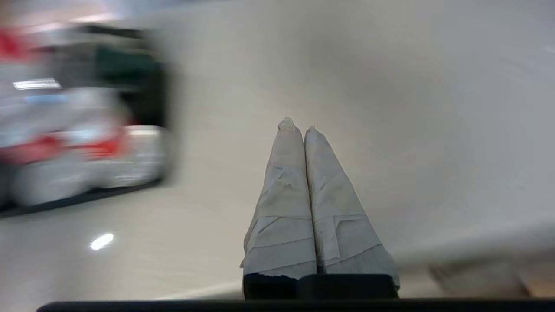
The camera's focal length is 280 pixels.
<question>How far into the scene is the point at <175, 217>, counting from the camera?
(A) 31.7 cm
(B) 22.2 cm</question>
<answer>A</answer>
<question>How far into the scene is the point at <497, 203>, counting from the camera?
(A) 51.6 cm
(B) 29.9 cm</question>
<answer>B</answer>
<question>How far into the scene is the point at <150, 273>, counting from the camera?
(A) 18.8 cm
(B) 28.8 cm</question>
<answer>B</answer>
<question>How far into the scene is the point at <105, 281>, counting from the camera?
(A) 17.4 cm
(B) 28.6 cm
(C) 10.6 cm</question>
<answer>B</answer>
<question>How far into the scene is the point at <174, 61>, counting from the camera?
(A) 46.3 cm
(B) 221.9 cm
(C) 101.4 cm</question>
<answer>A</answer>
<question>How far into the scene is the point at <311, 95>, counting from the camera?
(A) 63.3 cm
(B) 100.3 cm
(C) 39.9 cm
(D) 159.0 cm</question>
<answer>C</answer>
